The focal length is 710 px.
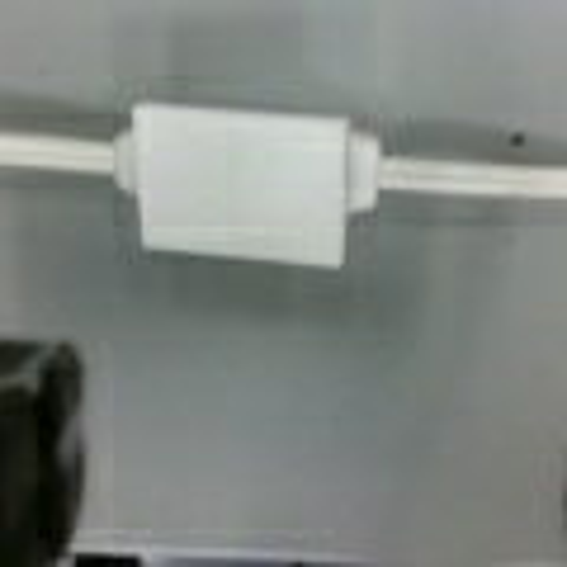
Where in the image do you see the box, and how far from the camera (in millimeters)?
[243,181], 145 millimeters

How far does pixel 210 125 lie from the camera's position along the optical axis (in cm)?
14.0

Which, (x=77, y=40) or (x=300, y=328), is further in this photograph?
(x=300, y=328)

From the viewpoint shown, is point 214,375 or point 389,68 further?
point 214,375

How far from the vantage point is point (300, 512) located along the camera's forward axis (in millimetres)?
213

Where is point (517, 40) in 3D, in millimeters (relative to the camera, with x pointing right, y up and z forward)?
(46, 59, 160)

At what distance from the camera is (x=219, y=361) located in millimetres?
191

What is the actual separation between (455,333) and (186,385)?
7.4 cm

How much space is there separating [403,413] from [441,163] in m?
0.071

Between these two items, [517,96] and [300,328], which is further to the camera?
[300,328]

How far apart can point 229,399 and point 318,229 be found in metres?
0.067

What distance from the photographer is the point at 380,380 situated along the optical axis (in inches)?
7.64

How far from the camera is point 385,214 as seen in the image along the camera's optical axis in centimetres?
17.5

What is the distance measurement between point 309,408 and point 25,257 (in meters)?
0.083

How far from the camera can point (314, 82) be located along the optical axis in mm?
162

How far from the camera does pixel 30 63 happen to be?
160mm

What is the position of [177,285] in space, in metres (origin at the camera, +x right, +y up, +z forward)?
(-0.033, 0.005, 0.182)

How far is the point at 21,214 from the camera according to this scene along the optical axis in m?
0.174
